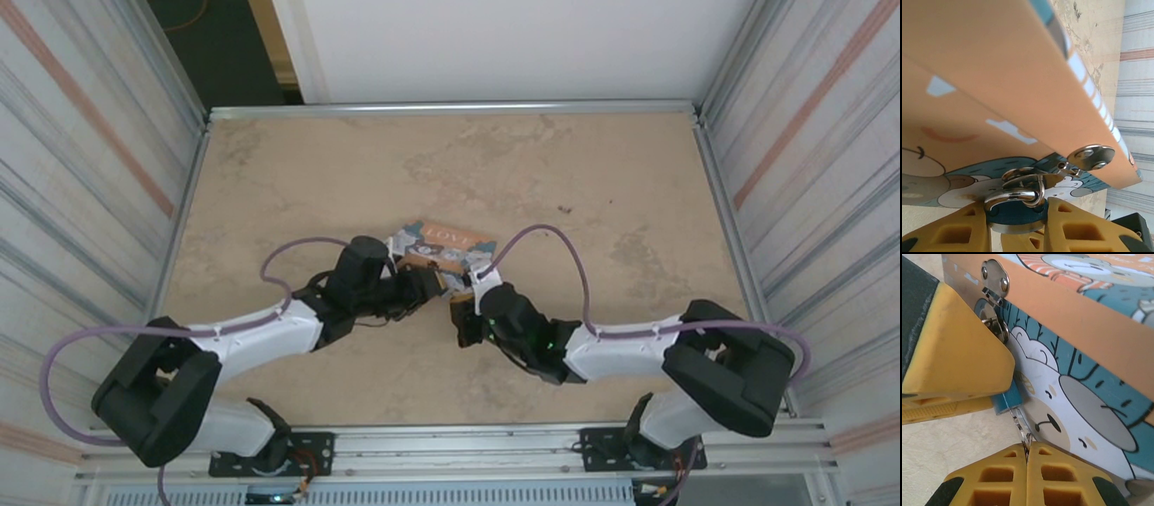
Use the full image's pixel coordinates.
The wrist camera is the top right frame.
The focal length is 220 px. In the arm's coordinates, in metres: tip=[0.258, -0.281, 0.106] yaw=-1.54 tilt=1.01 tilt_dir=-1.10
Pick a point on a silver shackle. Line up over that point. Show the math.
Silver shackle: at (1015, 191)
Where the gripper would land: (905, 175)
Gap right in the picture ≈ -0.015 m (as if seen from straight overhead; perspective puts the point's pixel right of the landing spot)
Gap up in the picture ≈ 0.015 m (as if seen from straight overhead; perspective puts the point's pixel below the landing spot)
Picture right, in the arm's axes = (cos(yaw), sin(yaw)) = (cos(-1.54), sin(-1.54)) = (0.031, -1.000)
Picture up, in the arm's axes = (-sin(yaw), cos(yaw)) = (1.000, 0.031)
Move = gap right × picture right + gap up × picture up = -0.015 × (0.031, -1.000) + 0.015 × (1.000, 0.031) = (0.015, 0.015) m
Target = tip + move = (0.258, -0.281) + (0.015, 0.015) = (0.273, -0.266) m
Distance to move = √(0.015² + 0.015²) = 0.021 m
Lined up already (within 0.02 m)? 0.021 ≥ 0.02, so no
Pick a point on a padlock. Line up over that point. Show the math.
Padlock: at (1016, 207)
Where the gripper would land: (905, 175)
Gap right in the picture ≈ -0.010 m (as if seen from straight overhead; perspective puts the point's pixel right of the landing spot)
Gap up in the picture ≈ 0.007 m (as if seen from straight overhead; perspective puts the point's pixel below the landing spot)
Picture right, in the arm's axes = (cos(yaw), sin(yaw)) = (cos(-1.54), sin(-1.54)) = (0.031, -1.000)
Picture up, in the arm's axes = (-sin(yaw), cos(yaw)) = (1.000, 0.031)
Move = gap right × picture right + gap up × picture up = -0.010 × (0.031, -1.000) + 0.007 × (1.000, 0.031) = (0.007, 0.010) m
Target = tip + move = (0.258, -0.281) + (0.007, 0.010) = (0.265, -0.271) m
Distance to move = √(0.007² + 0.010²) = 0.012 m
Lined up already (within 0.02 m)? 0.012 < 0.02, so yes
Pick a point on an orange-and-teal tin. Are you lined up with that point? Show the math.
Orange-and-teal tin: at (949, 61)
Where the gripper would land: (905, 175)
Gap right in the picture ≈ -0.052 m (as if seen from straight overhead; perspective puts the point's pixel right of the landing spot)
Gap up in the picture ≈ 0.051 m
Picture right, in the arm's axes = (cos(yaw), sin(yaw)) = (cos(-1.54), sin(-1.54)) = (0.031, -1.000)
Picture up, in the arm's axes = (-sin(yaw), cos(yaw)) = (1.000, 0.031)
Move = gap right × picture right + gap up × picture up = -0.052 × (0.031, -1.000) + 0.051 × (1.000, 0.031) = (0.049, 0.054) m
Target = tip + move = (0.258, -0.281) + (0.049, 0.054) = (0.307, -0.227) m
Distance to move = √(0.049² + 0.054²) = 0.073 m
Lined up (within 0.02 m)? 0.073 ≥ 0.02, so no
